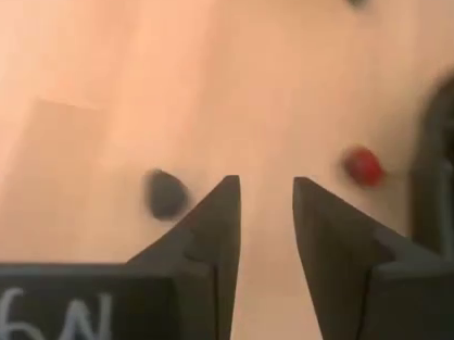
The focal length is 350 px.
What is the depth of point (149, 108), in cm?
21.4
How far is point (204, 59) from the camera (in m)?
0.225
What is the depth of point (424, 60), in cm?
24.3
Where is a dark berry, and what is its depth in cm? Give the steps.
Position in the image: (165, 192)
Opposite edges: (167, 172), (167, 221)
Span in pixels = 221 - 172 = 49 px
True span: about 2.7 cm
Distance = focal length * true span / span in pixels = 350 * 2.7 / 49 = 19.3 cm
